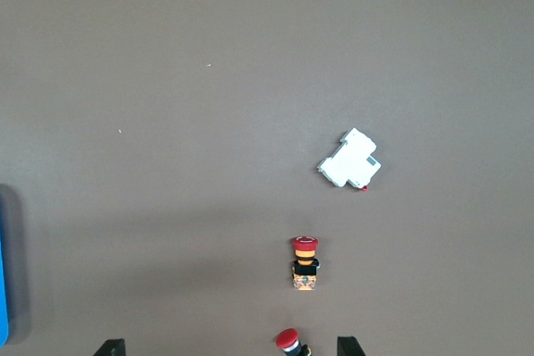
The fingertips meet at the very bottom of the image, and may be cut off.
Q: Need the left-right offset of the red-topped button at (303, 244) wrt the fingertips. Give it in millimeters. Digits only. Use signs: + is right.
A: 86
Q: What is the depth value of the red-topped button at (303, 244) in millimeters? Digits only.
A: 533
